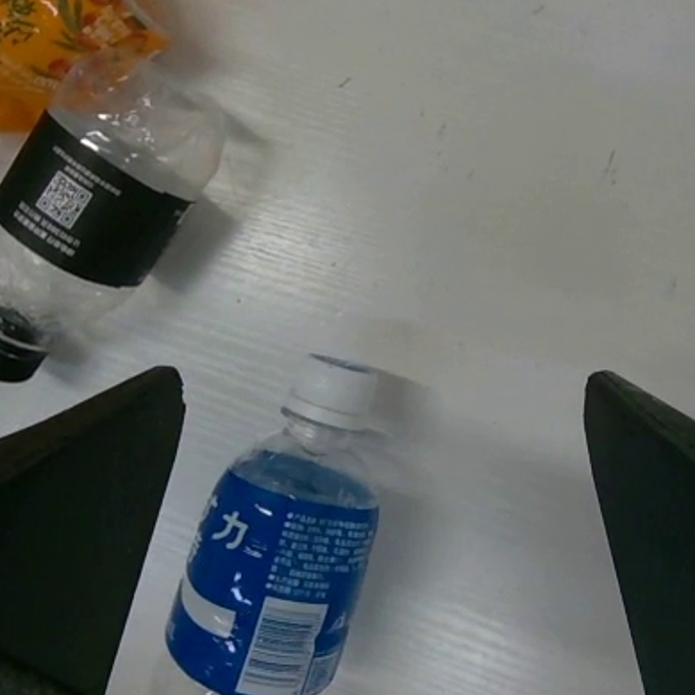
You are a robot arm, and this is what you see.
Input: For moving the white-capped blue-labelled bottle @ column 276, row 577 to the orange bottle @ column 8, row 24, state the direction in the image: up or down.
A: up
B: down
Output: A
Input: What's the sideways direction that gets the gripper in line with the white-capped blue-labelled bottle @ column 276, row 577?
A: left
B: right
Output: A
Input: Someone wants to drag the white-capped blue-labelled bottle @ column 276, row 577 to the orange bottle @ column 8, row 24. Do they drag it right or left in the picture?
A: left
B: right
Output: A
